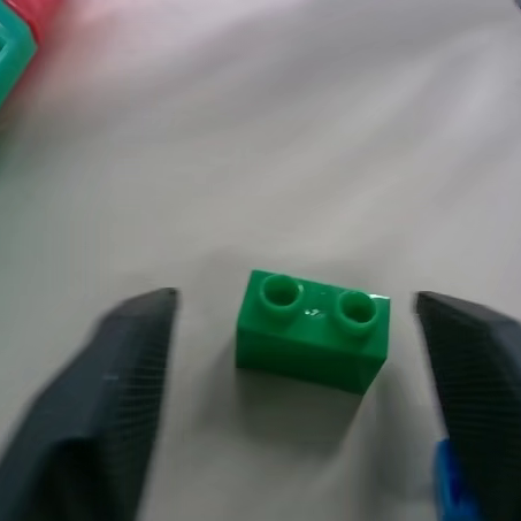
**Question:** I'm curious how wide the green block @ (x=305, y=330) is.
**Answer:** 1.2in

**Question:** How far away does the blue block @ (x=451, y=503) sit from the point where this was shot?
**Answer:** 3.4in

